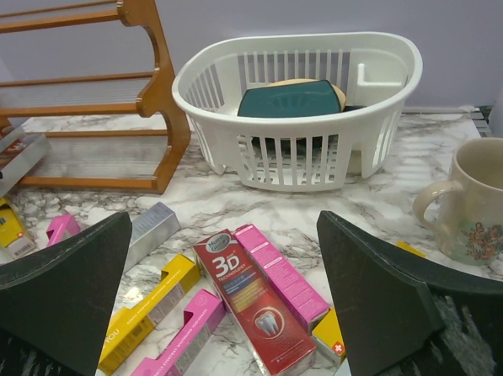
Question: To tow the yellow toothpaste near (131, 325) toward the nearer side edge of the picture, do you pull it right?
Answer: No

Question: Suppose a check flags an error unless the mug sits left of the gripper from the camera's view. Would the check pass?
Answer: No

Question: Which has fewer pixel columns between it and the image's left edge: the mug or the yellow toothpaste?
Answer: The yellow toothpaste

